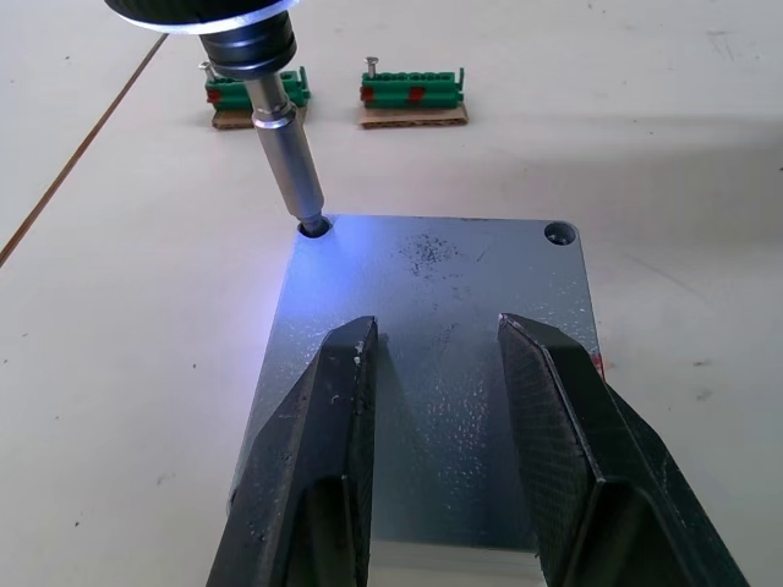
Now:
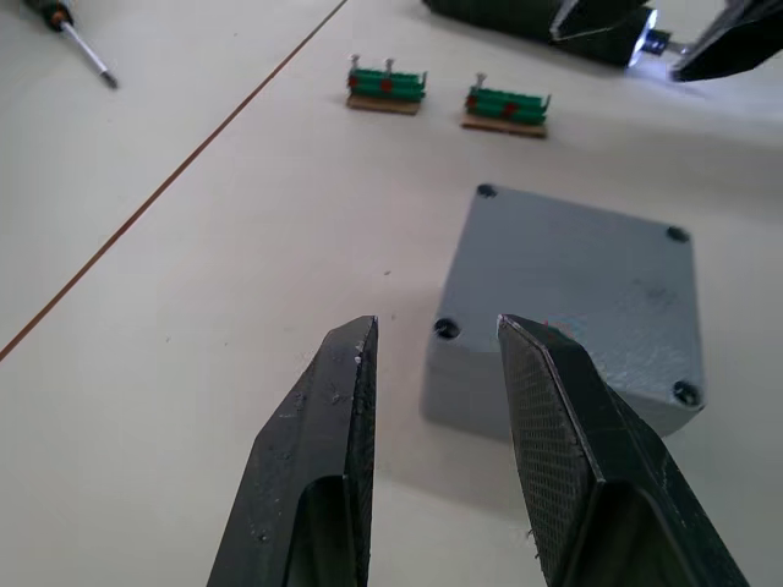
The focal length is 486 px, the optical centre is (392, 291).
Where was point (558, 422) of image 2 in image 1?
on the gripper
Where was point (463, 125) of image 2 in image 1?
[363, 125]
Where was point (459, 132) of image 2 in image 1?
[360, 135]
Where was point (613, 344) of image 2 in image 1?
hidden
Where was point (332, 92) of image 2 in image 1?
[193, 111]
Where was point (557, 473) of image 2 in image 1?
on the gripper
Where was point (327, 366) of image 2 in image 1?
on the gripper
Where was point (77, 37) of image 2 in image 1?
out of view
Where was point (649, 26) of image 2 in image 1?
out of view
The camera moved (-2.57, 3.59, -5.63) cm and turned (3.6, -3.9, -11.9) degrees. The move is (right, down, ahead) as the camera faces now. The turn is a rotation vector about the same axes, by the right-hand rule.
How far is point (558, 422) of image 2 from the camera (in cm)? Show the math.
Match in image 1: it moves with the camera, so can't triangulate
Estimated depth ≈ 6.7 cm
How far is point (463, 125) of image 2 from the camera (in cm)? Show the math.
Match in image 1: (363, 125)
Lens distortion: small
With the camera's turn undone = (363, 125) rotated by (-3.6, 3.9, 11.9) degrees = (427, 159)
Shift in x = 427 − 463 = -36 px
Pixels from centre = 427 − 392 = 35 px
Depth = (focal length × move right − pixels from centre × move ahead) ÷ shift = (486 × (-2.57) − 35 × (-5.63)) ÷ (-36) = (-1249.02 − (-197.05)) ÷ (-36) = -1051.97 ÷ (-36) = 29.2 cm
